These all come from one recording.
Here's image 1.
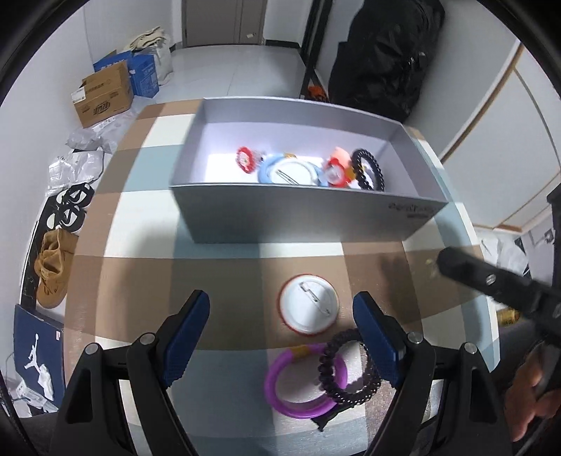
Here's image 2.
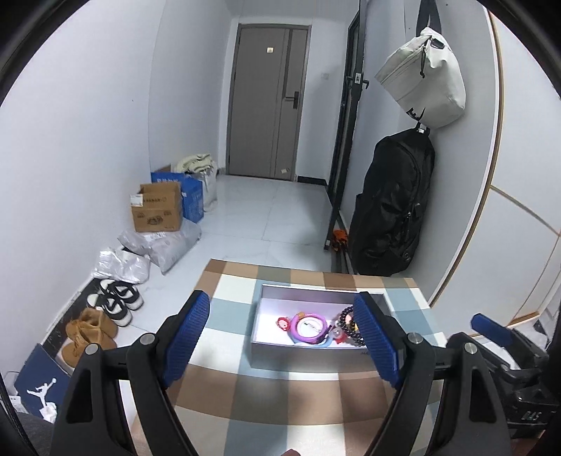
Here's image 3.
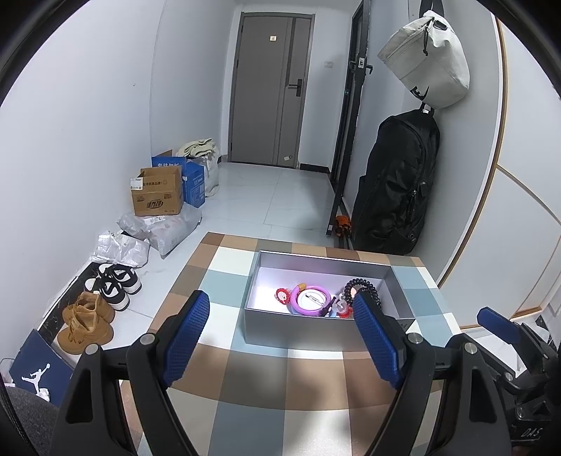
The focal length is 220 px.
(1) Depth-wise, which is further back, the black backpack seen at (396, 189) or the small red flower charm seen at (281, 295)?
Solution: The black backpack
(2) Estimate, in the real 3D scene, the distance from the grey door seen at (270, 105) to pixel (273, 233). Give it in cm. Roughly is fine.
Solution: 171 centimeters
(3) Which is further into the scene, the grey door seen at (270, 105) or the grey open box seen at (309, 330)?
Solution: The grey door
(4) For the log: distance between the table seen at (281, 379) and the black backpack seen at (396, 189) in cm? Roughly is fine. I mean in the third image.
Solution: 49 centimeters
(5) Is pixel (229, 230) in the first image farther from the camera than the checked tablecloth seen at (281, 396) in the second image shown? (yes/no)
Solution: No
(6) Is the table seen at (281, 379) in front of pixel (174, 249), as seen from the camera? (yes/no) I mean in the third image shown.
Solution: Yes
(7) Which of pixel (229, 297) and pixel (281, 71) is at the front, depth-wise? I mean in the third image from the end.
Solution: Pixel (229, 297)
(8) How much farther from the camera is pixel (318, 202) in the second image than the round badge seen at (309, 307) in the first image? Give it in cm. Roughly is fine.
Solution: 187 centimeters
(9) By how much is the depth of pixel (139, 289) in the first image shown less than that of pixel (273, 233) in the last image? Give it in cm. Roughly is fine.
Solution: 111 centimeters
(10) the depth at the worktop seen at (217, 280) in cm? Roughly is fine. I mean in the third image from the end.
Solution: 14 centimeters
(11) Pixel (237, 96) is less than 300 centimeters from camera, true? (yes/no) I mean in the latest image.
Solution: Yes
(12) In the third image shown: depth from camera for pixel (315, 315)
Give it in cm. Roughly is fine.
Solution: 24 centimeters
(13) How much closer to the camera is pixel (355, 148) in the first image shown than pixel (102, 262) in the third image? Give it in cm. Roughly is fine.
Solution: 55 centimeters
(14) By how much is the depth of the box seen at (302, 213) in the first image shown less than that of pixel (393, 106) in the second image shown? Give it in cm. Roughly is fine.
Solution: 59 centimeters
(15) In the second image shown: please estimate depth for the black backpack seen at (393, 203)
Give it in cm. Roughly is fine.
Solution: 50 centimeters
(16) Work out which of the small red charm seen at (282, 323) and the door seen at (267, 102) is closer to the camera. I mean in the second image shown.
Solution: The small red charm
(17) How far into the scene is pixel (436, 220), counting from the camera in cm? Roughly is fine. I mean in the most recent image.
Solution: 47 centimeters
